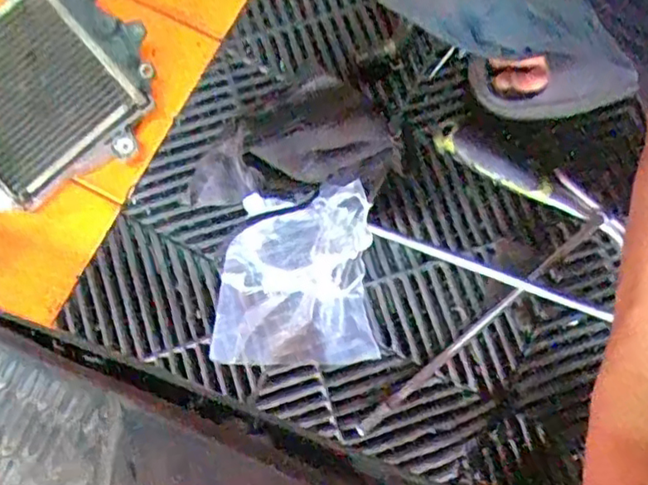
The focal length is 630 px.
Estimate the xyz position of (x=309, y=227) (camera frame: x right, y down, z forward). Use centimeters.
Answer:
(-1.4, -1.5, 60.7)

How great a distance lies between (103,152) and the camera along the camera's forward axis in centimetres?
59.3

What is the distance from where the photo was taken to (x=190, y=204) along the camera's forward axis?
0.618m

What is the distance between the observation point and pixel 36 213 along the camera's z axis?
61.1 centimetres

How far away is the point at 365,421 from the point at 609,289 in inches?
10.44

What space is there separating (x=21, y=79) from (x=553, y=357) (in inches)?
21.38

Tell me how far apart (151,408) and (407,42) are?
563 mm

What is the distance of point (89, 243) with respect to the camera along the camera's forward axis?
0.658 m

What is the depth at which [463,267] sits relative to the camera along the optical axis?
595mm

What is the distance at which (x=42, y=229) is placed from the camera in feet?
2.043

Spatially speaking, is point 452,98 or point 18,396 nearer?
point 18,396

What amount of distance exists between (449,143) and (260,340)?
0.274 m

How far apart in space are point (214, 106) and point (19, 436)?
1.686 feet

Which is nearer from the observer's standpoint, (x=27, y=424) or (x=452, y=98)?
(x=27, y=424)

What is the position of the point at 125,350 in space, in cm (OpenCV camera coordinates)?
(-18.9, 10.3, 59.8)

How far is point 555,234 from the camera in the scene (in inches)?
24.42

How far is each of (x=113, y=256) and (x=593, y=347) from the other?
1.521 feet

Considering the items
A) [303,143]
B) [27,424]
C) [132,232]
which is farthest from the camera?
[132,232]

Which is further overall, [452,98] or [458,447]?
[452,98]

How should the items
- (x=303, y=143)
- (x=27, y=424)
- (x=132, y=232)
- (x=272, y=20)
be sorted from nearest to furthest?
(x=27, y=424), (x=303, y=143), (x=132, y=232), (x=272, y=20)

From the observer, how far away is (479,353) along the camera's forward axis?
0.577 metres

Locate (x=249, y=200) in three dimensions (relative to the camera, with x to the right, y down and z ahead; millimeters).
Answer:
(-70, -39, 589)

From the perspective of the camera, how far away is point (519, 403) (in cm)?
57.2
